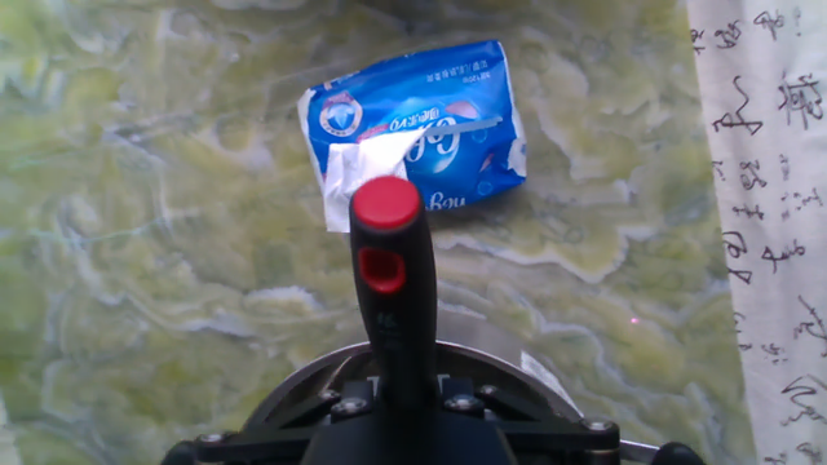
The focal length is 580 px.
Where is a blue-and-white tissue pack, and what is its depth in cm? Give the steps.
Location: (411, 120)
Edge pixels: (312, 159), (516, 111)
Apparent span = √((516 − 312)² + (159 − 111)²) = 210 px
True span ≈ 14.1 cm
Depth = focal length × true span / apparent span = 580 × 14.1 / 210 = 38.9 cm
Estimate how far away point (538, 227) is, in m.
0.431
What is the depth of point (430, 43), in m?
0.420
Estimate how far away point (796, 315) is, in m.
0.413
